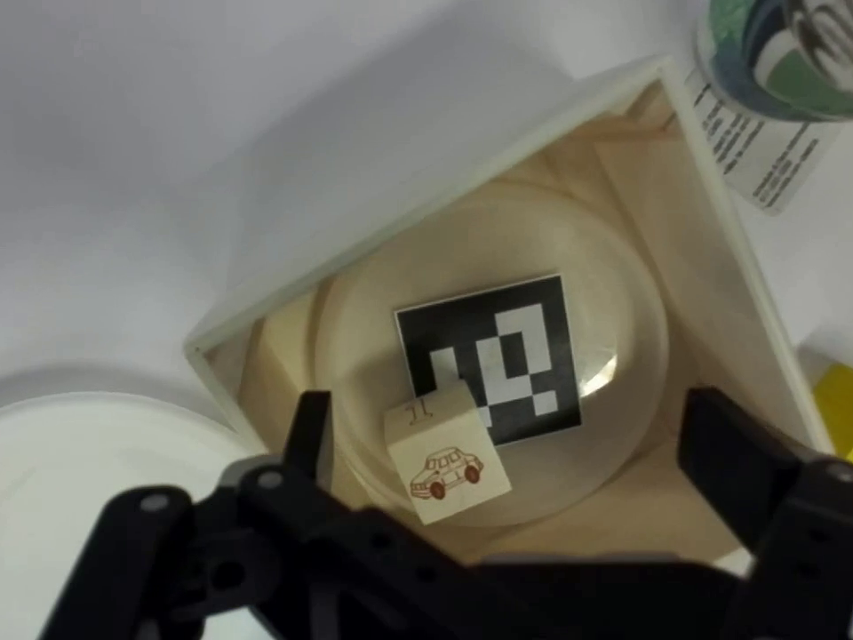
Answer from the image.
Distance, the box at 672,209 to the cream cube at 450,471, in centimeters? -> 10.1
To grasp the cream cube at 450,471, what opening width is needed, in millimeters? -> 31
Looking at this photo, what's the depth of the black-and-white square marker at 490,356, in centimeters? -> 21.0
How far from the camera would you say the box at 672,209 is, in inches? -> 7.2
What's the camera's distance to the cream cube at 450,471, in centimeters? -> 20.3
